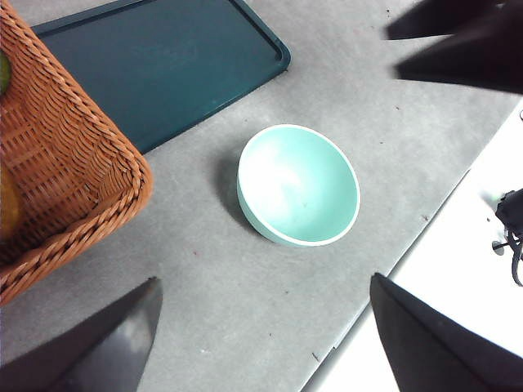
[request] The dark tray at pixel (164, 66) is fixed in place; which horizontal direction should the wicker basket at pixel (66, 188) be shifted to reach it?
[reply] right
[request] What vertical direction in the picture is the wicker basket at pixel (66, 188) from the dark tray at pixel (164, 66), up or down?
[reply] down
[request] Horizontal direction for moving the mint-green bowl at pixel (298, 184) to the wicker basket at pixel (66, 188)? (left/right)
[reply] left
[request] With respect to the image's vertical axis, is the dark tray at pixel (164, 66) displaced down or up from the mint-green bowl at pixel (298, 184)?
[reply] up
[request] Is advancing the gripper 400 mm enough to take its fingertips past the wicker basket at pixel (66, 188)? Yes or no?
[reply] yes
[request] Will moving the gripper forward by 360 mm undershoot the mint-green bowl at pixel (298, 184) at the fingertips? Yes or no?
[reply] no
